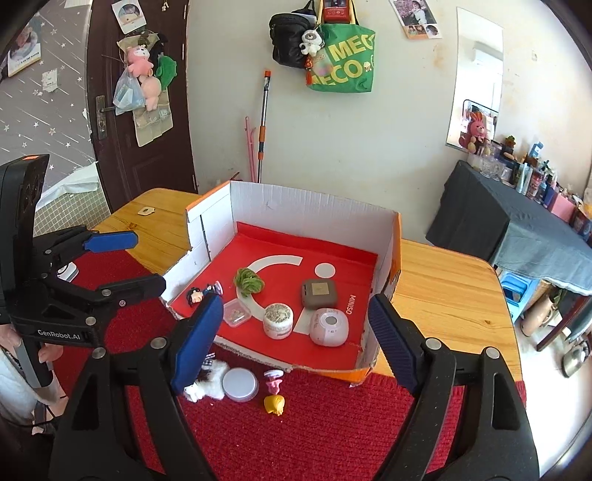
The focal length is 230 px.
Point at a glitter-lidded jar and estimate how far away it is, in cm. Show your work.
Position in the image: (278, 320)
Opposite edges: (262, 320), (293, 322)
Size in the image = √((293 - 262)² + (322 - 320)²) = 31 px
Actual size ≈ 3.4 cm
Distance = focal length · actual size / size in the image = 230 · 3.4 / 31 = 25.2 cm
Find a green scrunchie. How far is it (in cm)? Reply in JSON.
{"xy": [250, 281], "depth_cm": 29.6}
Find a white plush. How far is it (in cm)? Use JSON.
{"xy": [207, 385], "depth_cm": 19.0}
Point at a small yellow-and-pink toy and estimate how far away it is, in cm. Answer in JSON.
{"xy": [275, 402], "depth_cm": 17.8}
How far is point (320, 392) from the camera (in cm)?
20.2
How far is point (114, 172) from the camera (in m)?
1.016
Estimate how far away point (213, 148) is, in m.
1.539
